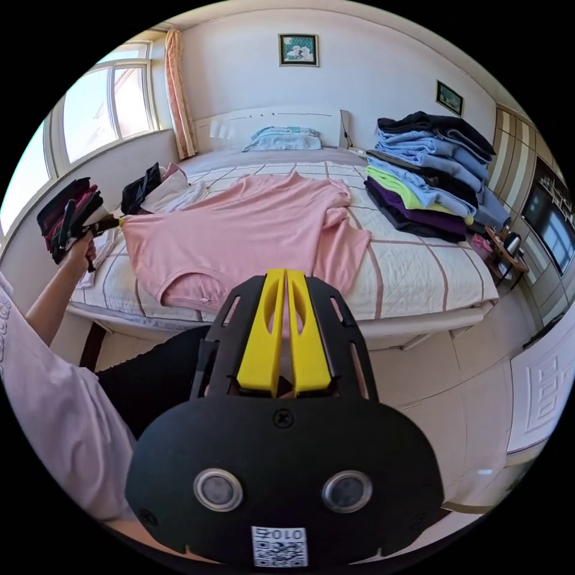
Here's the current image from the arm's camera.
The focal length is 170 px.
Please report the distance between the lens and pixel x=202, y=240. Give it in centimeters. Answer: 37.0cm
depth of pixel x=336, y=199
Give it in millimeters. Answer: 473mm
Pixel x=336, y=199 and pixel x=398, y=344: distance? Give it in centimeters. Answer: 77.8cm
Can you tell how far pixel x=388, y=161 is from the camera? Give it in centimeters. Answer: 35.7cm
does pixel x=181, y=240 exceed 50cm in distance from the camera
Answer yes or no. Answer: No
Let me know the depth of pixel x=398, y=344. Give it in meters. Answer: 0.764m
